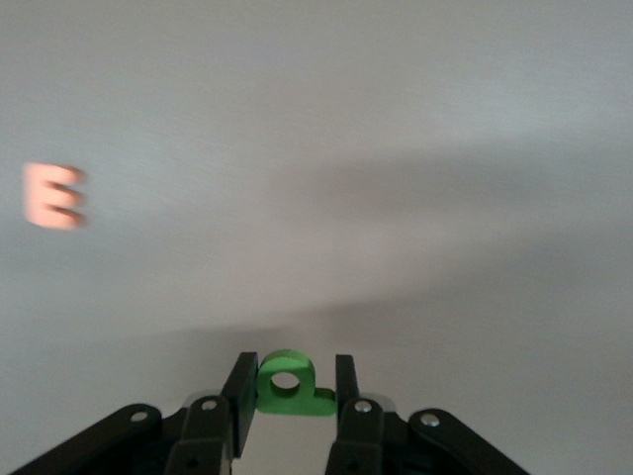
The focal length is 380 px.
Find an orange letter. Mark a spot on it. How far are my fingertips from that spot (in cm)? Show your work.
Where the fingertips would meet: at (295, 386), depth ≈ 16.4 cm
Orange letter: at (49, 202), depth ≈ 19.9 cm
Forward = object depth - fingertip depth = 19.9 - 16.4 = 3.5 cm
Right of the fingertips ≈ -13.1 cm
Down from the fingertips ≈ -8.3 cm
Distance = √(forward² + right² + down²) = √(3.5² + (-13.1)² + (-8.3)²) = 15.9 cm
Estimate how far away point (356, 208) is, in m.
0.205
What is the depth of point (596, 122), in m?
0.198
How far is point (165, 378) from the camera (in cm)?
22.1
